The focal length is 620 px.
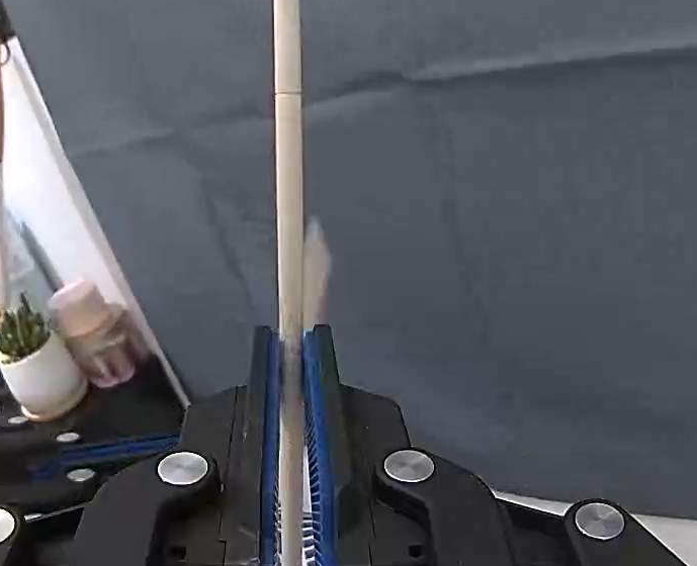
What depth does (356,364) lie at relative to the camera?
450mm

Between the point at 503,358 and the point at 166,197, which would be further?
the point at 166,197

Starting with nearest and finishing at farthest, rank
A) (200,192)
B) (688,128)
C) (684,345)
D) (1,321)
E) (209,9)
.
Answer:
(688,128), (684,345), (209,9), (200,192), (1,321)

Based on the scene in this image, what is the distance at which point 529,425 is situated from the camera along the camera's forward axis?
0.39m

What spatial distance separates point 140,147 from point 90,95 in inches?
2.63

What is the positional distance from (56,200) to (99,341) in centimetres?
15.5

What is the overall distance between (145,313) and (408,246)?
352 millimetres

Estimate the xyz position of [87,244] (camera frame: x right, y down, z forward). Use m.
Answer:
(-0.270, -0.036, 0.607)

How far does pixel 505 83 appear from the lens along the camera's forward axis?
0.27 m

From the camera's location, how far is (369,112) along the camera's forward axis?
317 millimetres

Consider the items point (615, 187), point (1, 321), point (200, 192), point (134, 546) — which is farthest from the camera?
point (1, 321)

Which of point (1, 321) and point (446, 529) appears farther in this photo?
point (1, 321)

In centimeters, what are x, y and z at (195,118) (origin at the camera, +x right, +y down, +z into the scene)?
(-10.2, -11.0, 39.9)

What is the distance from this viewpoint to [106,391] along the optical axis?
61.4 centimetres

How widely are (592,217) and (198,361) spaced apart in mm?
418

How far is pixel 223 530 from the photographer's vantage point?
0.251 feet

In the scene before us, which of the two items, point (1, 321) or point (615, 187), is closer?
point (615, 187)

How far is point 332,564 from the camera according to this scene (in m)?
0.07

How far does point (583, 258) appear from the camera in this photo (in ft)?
0.98

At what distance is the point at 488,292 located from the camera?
1.128ft

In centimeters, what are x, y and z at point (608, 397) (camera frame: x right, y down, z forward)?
(15.2, 7.0, 33.9)

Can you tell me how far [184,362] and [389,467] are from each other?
55.9 centimetres
